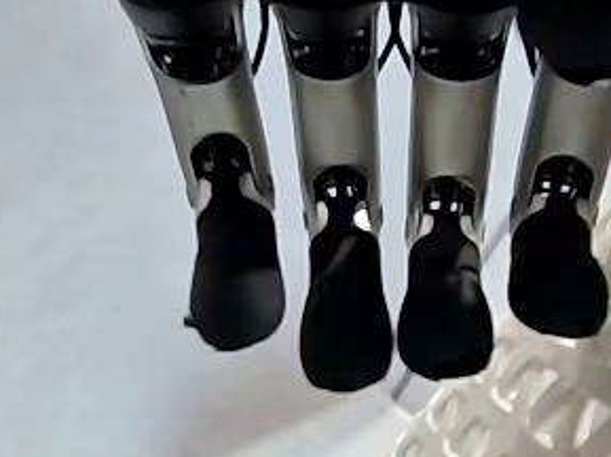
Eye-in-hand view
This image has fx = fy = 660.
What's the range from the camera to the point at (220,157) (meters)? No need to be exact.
~0.12m
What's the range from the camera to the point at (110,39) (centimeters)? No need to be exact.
~81cm
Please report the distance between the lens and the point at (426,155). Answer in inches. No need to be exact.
~5in
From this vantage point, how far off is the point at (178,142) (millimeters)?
~120mm
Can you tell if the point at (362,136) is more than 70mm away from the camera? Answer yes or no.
yes
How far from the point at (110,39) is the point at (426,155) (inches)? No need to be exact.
~30in
